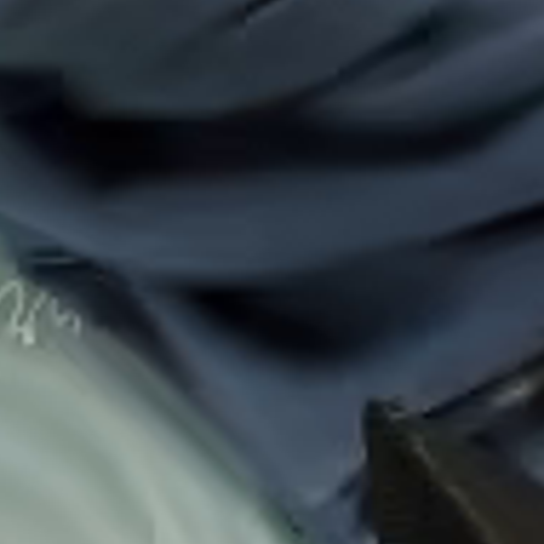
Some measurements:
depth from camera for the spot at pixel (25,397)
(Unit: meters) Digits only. 0.374
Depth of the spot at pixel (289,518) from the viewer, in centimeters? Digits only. 43.0
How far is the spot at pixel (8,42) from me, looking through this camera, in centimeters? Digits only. 35.9
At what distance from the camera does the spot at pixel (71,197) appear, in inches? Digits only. 14.6
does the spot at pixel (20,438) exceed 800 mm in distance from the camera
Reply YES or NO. NO
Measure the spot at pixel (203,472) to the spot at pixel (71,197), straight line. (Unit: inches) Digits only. 3.8
